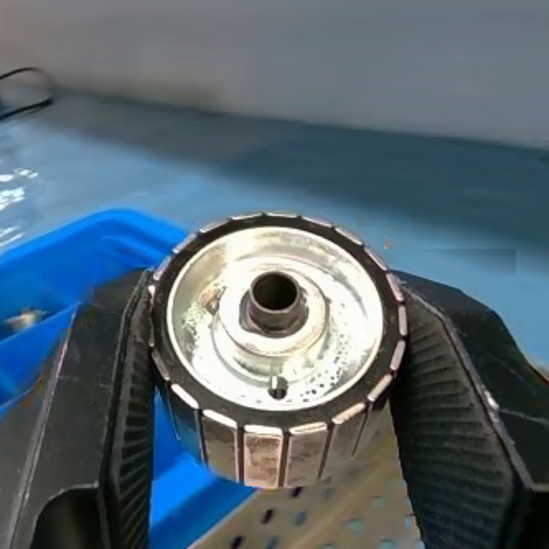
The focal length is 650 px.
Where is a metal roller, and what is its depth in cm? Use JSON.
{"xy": [282, 328], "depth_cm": 8.3}
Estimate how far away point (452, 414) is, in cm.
6.9
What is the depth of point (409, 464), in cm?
8.1
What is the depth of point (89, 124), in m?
0.834
